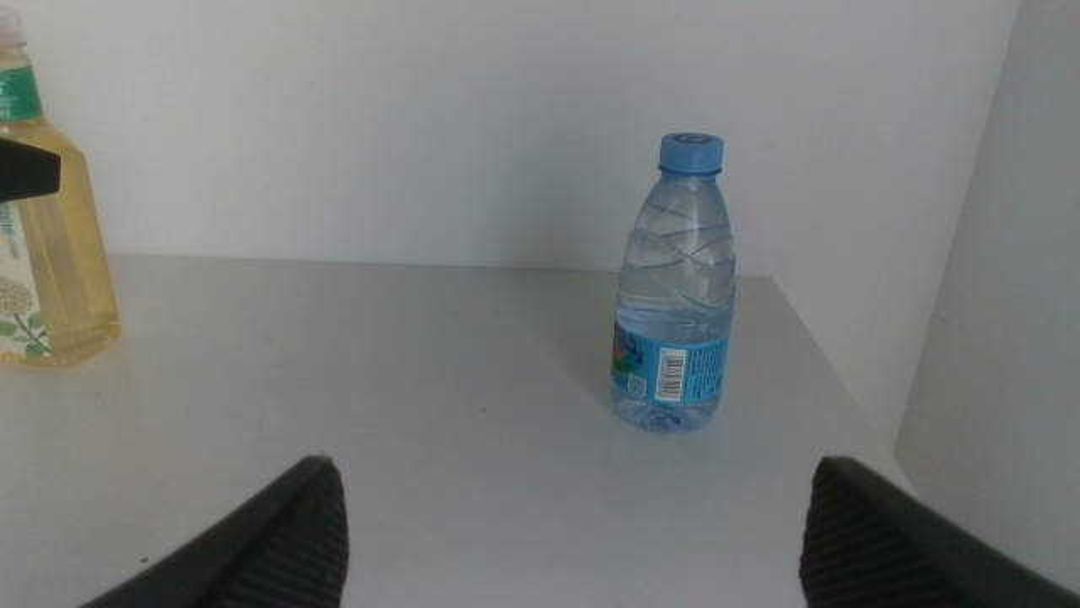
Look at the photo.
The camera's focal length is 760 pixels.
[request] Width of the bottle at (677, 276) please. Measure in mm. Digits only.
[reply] 62
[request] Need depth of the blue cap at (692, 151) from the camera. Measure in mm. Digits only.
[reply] 382
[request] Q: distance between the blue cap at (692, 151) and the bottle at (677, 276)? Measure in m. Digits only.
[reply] 0.065
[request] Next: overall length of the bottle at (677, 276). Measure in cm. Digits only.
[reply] 16.8
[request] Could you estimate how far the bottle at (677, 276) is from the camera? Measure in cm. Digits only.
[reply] 40.4
